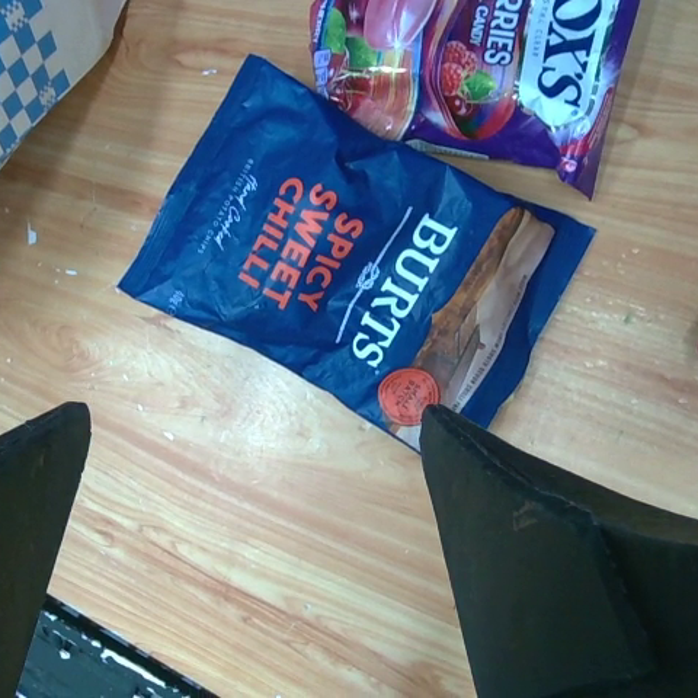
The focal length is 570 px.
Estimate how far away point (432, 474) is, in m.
0.14
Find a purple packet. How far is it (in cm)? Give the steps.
Location: (514, 74)
Edges: (332, 98), (612, 98)
Size in pixels = 612 - 332 = 280 px
Actual size ≈ 12.3 cm
Depth = focal length × actual size / size in pixels = 570 × 12.3 / 280 = 25.0 cm
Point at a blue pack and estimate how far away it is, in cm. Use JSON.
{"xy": [354, 311], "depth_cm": 28.0}
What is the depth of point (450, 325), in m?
0.27
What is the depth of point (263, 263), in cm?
27.7
